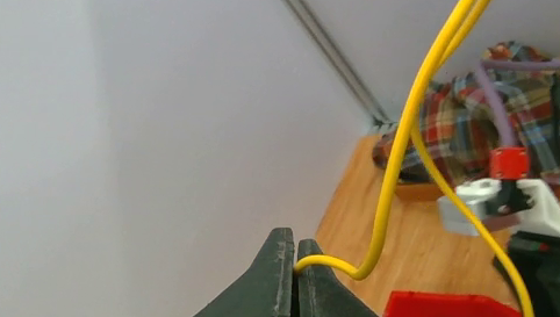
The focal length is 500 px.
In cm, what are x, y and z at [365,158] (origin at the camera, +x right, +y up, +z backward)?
(18.5, -0.1, -108.1)

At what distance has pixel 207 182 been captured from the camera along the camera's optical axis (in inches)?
33.65

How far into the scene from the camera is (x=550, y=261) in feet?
0.97

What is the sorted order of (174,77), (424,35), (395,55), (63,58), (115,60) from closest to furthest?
(63,58) < (115,60) < (174,77) < (424,35) < (395,55)

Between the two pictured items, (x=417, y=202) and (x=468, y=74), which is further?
(x=417, y=202)

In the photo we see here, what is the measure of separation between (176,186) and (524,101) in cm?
53.2

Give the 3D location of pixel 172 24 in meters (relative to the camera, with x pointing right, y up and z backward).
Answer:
(-0.175, 0.218, -0.837)

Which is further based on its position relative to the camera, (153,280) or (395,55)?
(395,55)

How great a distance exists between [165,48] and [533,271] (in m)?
0.67

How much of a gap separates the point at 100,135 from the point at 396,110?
66.6 centimetres

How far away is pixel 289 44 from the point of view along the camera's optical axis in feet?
3.34

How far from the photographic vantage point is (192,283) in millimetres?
817

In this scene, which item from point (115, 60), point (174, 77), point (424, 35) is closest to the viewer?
point (115, 60)

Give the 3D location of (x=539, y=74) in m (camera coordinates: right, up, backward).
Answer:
(0.389, 0.125, -0.741)

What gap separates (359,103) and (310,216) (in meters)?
0.30

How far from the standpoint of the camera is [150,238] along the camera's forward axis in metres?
0.78

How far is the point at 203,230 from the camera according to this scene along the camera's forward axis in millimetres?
843

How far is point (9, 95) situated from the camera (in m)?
0.66

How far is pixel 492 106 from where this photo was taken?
664mm

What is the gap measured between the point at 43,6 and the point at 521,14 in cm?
73.8

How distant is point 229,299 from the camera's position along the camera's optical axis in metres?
0.09

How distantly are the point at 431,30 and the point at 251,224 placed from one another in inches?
19.36

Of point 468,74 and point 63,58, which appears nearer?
point 63,58
